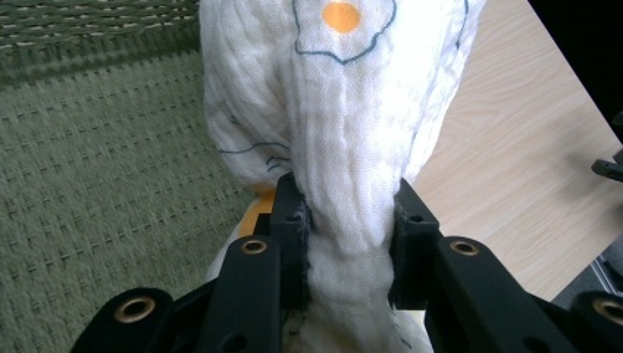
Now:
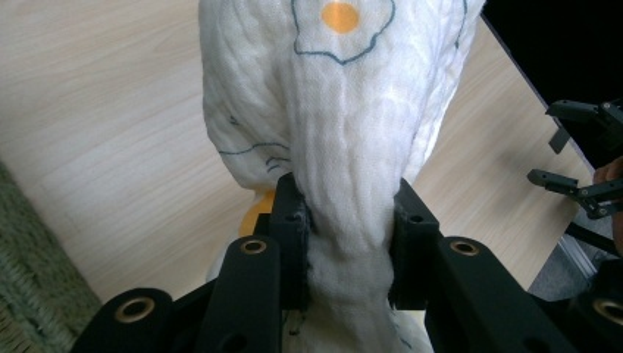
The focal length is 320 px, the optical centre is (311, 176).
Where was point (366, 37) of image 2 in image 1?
moved
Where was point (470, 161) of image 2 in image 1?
[543, 153]
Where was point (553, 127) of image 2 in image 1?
[619, 143]
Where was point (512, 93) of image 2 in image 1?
[582, 109]
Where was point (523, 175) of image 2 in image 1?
[589, 176]
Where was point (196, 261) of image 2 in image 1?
hidden
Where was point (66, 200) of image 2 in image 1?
hidden
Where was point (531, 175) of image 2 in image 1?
[595, 165]
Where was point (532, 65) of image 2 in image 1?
[602, 94]
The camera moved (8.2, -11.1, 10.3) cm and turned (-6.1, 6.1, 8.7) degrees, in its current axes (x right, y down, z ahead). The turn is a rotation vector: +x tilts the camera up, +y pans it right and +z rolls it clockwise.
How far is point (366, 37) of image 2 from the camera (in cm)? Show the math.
Match in image 1: it moved, so can't triangulate
Estimated depth ≈ 7.7 cm
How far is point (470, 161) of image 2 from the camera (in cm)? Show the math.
Match in image 1: (543, 153)
Lens distortion: small
Without the rotation = (543, 153) rotated by (6.1, -6.1, -8.7) degrees = (490, 90)
Shift in y = 90 - 161 = -71 px
Pixels from centre = 90 - 176 = -86 px
Depth = (focal length × move down - pixels from centre × move ahead) / shift = (320 × (-11.1) - (-86) × 10.3) / (-71) = (-3552 - (-885.8)) / (-71) = -2666.2 / (-71) = 37.6 cm
